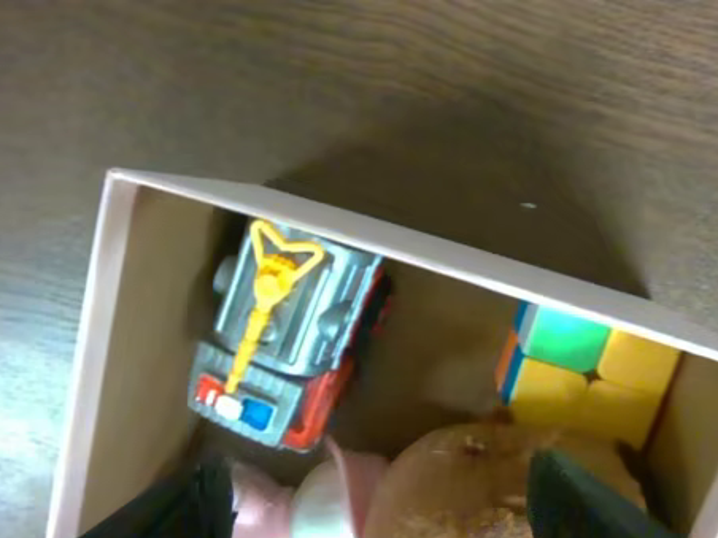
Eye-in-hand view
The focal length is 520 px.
Query: Along the line the hand is pointing, how far ahead of the fingertips does the toy truck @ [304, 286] lie?
Result: About 0.085 m along the axis.
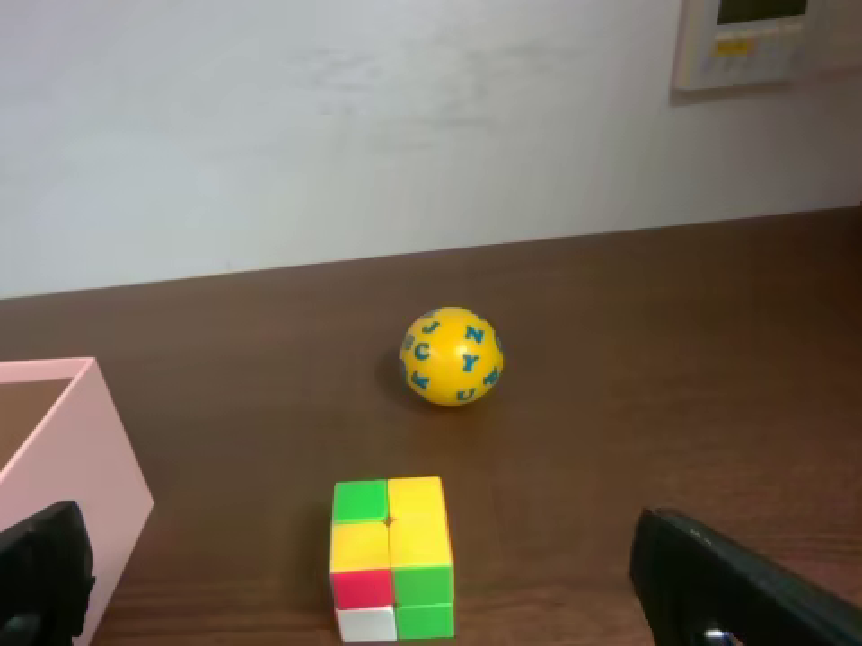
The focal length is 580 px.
Query: Along the line the hand is pointing, how far ahead of the fingertips does the ball lie?
Result: About 0.246 m along the axis.
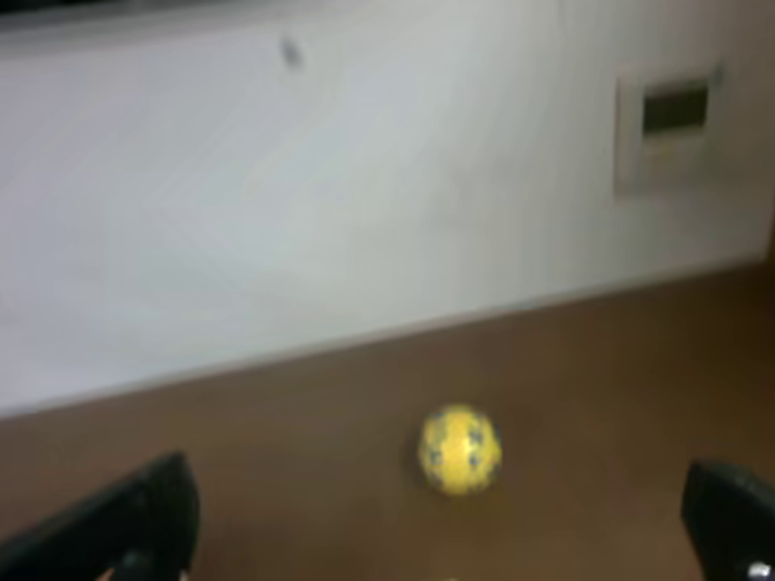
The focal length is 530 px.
Query: Along the line the hand is pointing, how far ahead of the fingertips does the ball lie?
Result: About 0.239 m along the axis.
